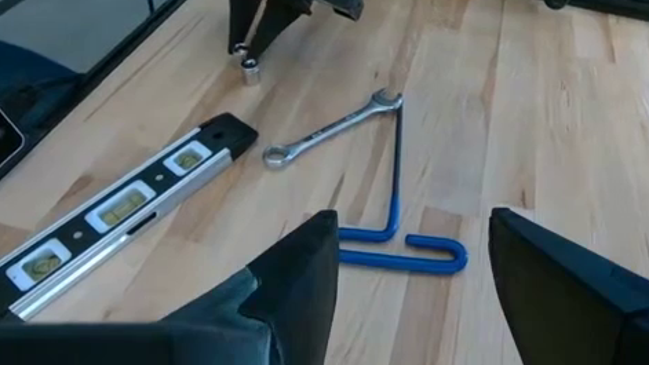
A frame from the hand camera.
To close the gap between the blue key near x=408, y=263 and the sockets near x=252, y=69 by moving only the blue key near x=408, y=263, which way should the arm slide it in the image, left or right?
left
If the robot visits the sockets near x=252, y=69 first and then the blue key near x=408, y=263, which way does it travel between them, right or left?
right
